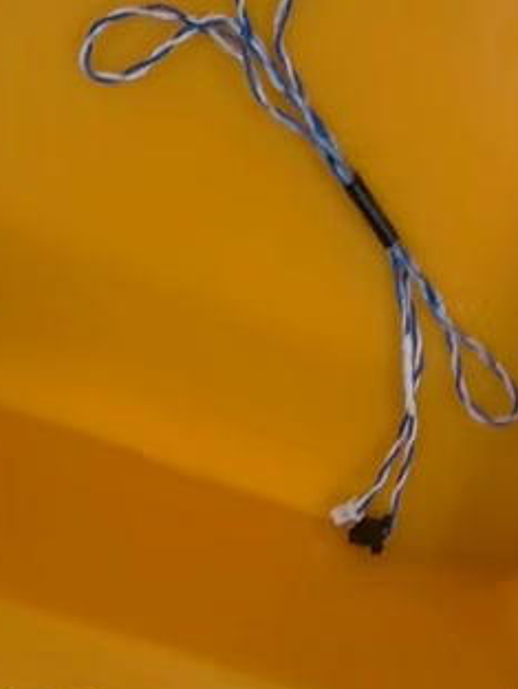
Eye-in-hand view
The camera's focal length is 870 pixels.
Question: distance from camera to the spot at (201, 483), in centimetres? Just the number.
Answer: 24.0

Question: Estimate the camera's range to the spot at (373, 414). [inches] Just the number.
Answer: 9.3

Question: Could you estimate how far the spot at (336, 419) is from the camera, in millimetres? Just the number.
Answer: 237

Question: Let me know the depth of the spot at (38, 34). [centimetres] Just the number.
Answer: 19.9

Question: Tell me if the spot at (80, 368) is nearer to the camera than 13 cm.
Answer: nope

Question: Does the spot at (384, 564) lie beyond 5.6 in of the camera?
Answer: yep

